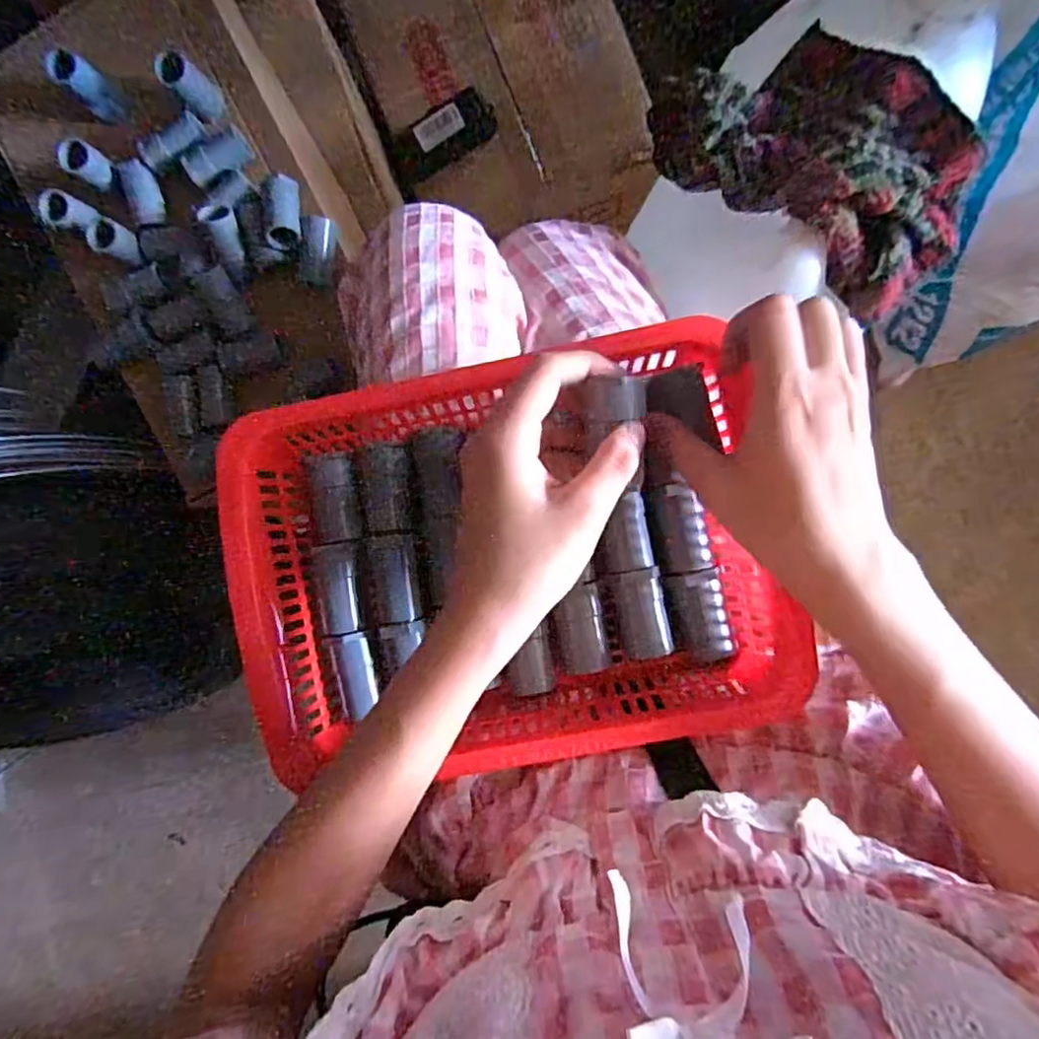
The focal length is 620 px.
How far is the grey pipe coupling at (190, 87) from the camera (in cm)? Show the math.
Endpoints: (158, 54), (223, 119)
Physical size ~ 7.3 cm
Size in pixels = sqrt((223 - 158)**2 + (119 - 54)**2) = 92 px
Depth = focal length * physical size / size in pixels = 620 * 7.3 / 92 = 49.2 cm
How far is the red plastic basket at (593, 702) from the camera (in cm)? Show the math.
Endpoints: (257, 729), (803, 610)
Physical size ~ 29.9 cm
Size in pixels = sqrt((803 - 257)**2 + (729 - 610)**2) = 559 px
Depth = focal length * physical size / size in pixels = 620 * 29.9 / 559 = 33.2 cm
